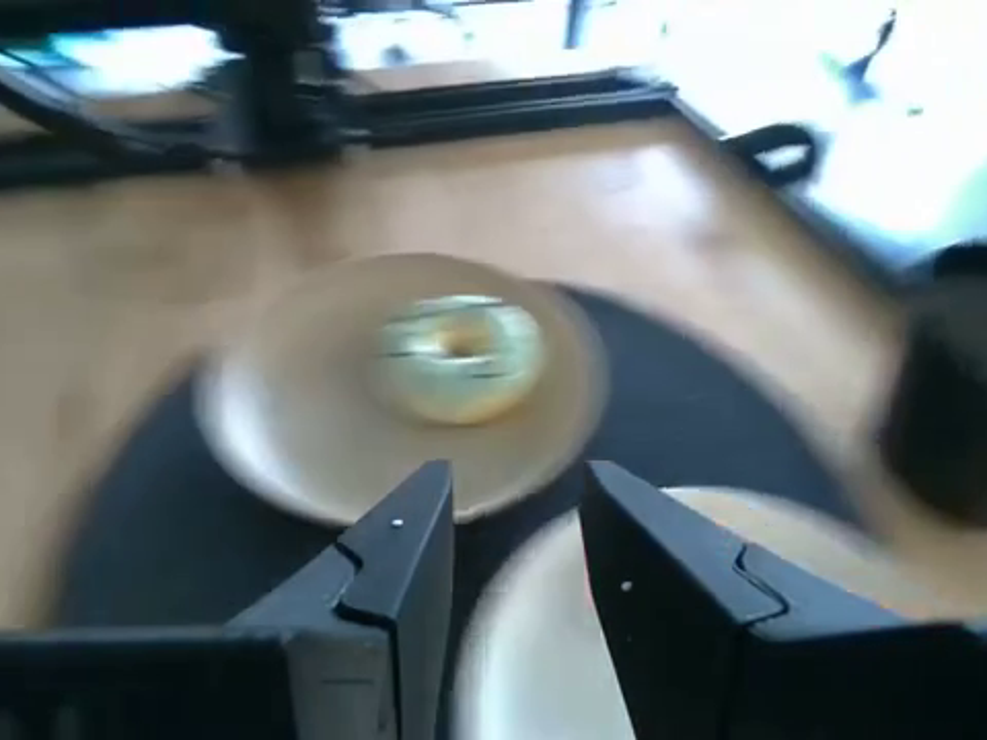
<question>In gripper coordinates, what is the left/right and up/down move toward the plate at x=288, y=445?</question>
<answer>Move the gripper 98 millimetres to the left and 95 millimetres down.</answer>
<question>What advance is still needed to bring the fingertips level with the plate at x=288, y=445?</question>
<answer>Approximately 204 millimetres.</answer>
